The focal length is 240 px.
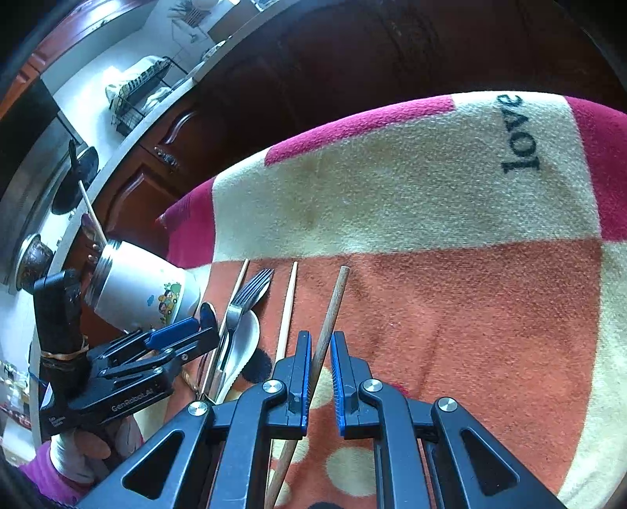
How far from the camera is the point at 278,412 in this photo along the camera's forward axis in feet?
0.238

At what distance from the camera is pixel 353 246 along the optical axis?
0.514 feet

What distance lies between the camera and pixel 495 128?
0.289ft

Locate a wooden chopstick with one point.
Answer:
(331, 309)

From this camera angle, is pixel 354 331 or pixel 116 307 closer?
pixel 354 331

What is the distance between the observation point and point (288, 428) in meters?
0.067

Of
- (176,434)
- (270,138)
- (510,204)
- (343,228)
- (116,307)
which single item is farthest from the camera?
(270,138)

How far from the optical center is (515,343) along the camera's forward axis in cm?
8.4

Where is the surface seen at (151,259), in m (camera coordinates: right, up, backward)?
(-0.183, 0.021, -0.225)

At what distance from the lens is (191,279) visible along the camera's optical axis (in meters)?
0.266

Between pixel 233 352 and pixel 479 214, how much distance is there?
7.58 inches

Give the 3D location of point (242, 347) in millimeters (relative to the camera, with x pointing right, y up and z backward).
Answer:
(-56, -53, -173)

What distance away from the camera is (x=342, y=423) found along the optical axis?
6.8cm

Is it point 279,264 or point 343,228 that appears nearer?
point 343,228

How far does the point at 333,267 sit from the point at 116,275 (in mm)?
213

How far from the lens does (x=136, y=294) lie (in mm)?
199

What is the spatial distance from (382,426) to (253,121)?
111.4 centimetres

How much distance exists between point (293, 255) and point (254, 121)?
976 millimetres
